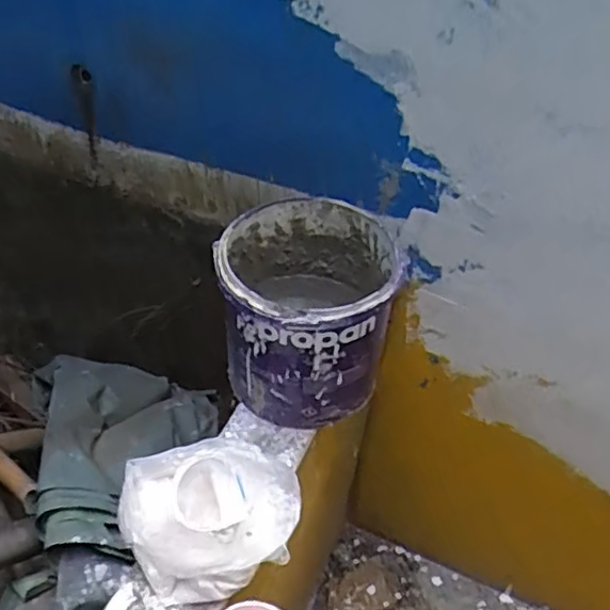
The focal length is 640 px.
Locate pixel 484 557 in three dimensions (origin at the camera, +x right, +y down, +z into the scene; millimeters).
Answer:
(371, 521, 1327)

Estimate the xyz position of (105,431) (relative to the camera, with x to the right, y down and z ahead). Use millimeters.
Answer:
(-331, 209, 1063)

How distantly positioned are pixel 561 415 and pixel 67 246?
2.986 ft

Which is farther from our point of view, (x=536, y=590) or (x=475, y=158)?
(x=536, y=590)

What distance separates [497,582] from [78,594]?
0.87 meters

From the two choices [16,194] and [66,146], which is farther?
[16,194]

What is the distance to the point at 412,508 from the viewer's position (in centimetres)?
133.6

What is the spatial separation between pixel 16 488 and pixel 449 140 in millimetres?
957

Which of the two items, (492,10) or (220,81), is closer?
(492,10)

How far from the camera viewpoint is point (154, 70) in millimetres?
1044

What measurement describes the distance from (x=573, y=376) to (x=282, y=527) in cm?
51.2

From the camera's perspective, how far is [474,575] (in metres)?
1.34

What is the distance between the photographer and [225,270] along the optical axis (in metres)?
0.61

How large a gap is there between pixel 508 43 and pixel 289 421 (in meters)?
0.46

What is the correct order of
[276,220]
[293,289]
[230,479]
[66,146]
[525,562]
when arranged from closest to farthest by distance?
[230,479]
[276,220]
[293,289]
[66,146]
[525,562]

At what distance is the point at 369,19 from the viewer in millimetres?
697

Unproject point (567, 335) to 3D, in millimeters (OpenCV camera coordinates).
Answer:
(355, 41, 868)

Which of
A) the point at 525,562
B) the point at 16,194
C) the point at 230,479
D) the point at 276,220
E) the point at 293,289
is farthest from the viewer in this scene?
the point at 525,562

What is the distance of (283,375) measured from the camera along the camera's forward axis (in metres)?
0.65

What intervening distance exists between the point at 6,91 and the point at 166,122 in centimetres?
27.6

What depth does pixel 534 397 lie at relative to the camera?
0.94 metres

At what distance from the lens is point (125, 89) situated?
1.07m

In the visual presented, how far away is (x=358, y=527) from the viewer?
4.543ft
